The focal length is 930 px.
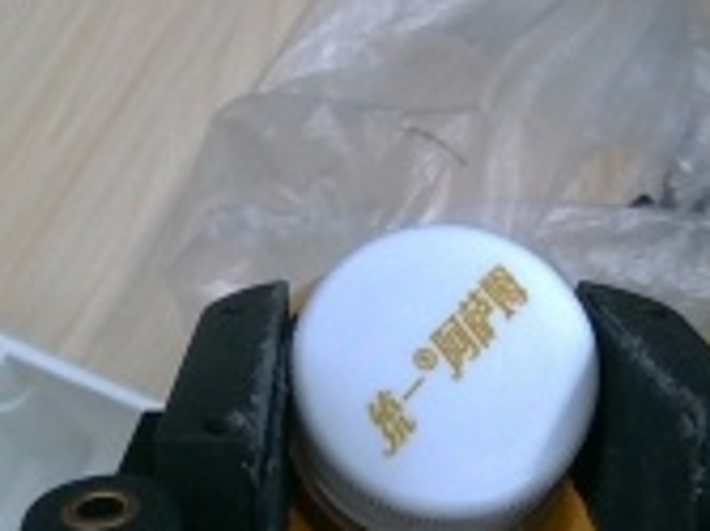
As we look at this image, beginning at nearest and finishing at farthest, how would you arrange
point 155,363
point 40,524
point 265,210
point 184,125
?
point 40,524, point 265,210, point 155,363, point 184,125

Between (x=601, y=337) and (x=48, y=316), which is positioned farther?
(x=48, y=316)

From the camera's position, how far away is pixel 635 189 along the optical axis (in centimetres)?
35.1

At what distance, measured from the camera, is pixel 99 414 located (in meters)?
0.315

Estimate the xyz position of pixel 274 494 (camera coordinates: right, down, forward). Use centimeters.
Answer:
(-0.7, 2.1, 8.3)

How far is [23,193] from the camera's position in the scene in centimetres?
41.7

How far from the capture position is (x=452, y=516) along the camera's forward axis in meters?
0.087

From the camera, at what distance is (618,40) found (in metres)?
0.355

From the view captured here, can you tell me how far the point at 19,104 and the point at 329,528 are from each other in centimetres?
38.9

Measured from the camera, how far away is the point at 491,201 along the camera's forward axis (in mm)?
311

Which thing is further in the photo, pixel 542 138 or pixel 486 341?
pixel 542 138

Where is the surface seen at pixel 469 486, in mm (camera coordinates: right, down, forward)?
(11, 21, 87)

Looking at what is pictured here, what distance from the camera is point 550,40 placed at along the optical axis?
348 millimetres

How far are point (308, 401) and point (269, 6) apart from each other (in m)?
0.397

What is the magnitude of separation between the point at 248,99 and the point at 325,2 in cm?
6.3

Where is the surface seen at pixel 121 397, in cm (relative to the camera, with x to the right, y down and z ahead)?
(-7.4, 4.2, 29.0)

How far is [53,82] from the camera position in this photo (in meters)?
0.444

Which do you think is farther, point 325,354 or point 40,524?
point 325,354

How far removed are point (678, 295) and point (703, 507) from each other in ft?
0.846

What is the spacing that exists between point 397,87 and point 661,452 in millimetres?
278

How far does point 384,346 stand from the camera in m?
0.093

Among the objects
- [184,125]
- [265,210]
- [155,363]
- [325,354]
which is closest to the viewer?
[325,354]

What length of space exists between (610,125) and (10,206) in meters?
0.260
